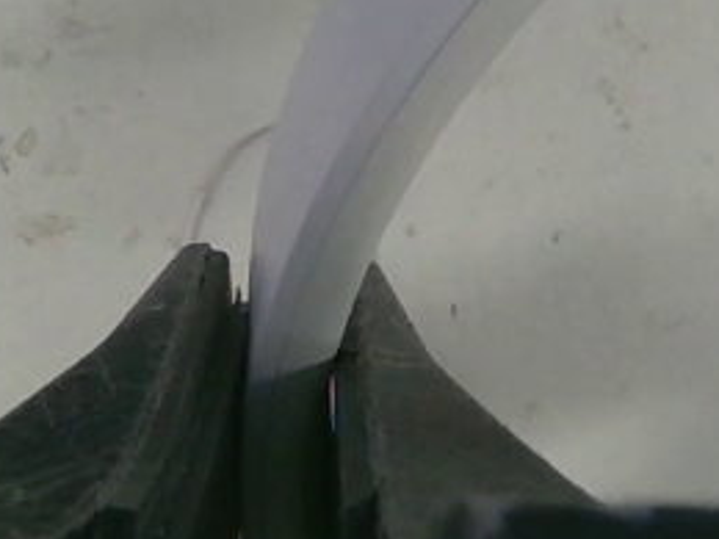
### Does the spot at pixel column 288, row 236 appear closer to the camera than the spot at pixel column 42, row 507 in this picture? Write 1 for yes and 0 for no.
0

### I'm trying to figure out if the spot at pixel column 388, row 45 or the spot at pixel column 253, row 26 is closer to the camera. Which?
the spot at pixel column 388, row 45

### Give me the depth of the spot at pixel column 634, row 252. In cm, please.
58.2 centimeters

